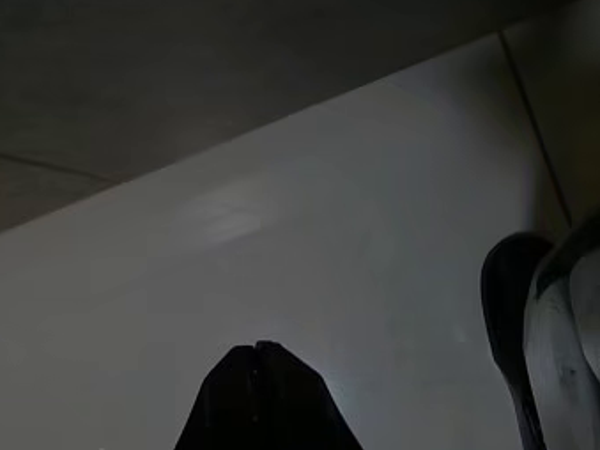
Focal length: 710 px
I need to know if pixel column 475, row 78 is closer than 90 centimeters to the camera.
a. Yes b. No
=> a
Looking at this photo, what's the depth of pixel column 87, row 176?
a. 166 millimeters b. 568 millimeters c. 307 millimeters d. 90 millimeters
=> b
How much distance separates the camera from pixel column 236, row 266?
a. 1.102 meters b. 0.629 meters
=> b
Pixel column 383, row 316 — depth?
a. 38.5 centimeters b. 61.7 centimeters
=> b
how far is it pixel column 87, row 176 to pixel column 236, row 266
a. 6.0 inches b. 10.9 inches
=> a
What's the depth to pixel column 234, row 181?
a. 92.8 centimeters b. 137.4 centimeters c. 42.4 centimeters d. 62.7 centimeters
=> d
